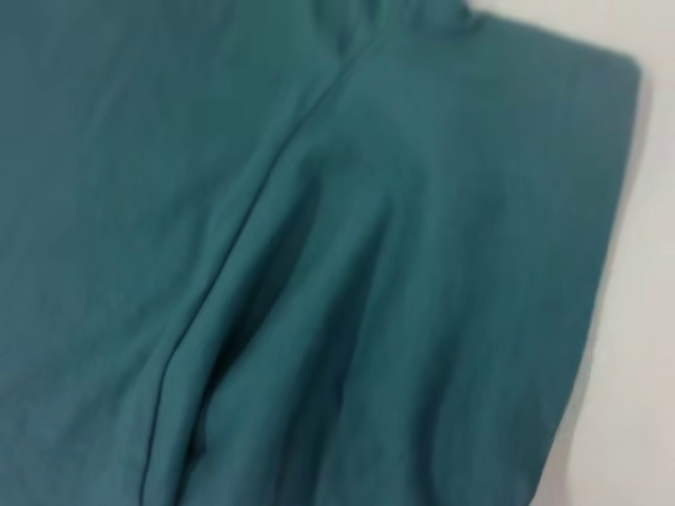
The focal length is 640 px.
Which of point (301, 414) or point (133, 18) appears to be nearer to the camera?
point (301, 414)

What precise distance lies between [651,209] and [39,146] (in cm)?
22.9

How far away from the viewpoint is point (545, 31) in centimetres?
25.4

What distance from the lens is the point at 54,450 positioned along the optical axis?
0.217 meters

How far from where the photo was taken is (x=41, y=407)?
0.219 metres

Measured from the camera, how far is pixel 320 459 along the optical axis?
0.217 m

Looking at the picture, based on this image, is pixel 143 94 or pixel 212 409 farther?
pixel 143 94

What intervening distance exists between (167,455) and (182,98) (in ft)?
0.438

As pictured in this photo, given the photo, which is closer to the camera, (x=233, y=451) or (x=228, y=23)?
(x=233, y=451)

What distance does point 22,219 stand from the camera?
240mm

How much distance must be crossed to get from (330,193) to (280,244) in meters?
0.027

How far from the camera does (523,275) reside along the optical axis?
0.230m

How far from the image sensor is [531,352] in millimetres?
223

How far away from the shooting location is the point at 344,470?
0.704 ft

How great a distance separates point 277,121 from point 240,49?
3.6 cm

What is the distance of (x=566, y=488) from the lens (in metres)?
0.210

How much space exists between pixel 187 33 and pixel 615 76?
6.60 inches

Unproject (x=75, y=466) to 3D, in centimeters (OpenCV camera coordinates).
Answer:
(-9.0, 7.1, 21.7)

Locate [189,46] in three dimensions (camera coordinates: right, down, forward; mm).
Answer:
(-61, -83, 256)

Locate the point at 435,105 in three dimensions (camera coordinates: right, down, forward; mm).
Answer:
(35, -57, 244)

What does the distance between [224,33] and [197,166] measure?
0.058 m
